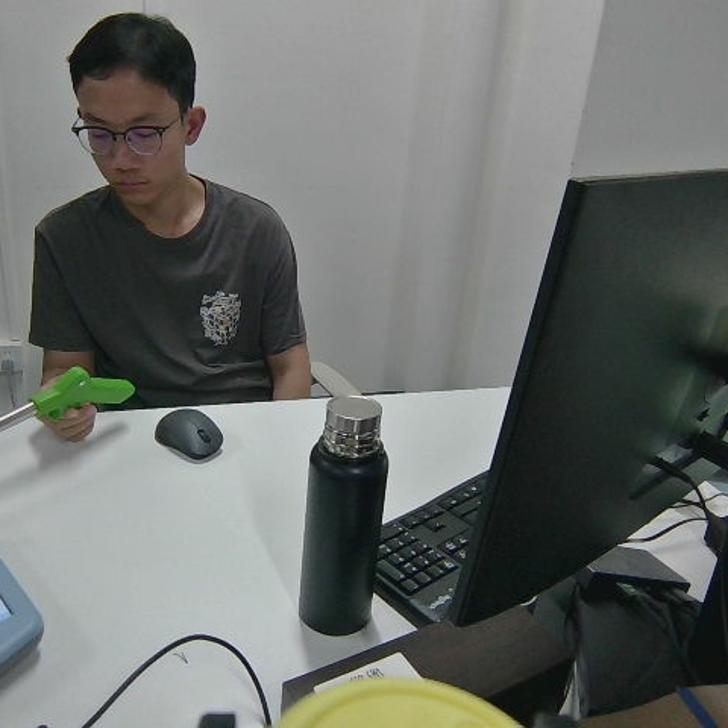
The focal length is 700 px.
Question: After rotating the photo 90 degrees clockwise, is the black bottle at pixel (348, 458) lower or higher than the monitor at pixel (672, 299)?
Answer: higher

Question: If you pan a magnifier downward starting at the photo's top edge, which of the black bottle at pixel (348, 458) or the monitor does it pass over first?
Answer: the monitor

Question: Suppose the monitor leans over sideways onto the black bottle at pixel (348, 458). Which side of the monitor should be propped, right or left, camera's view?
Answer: left

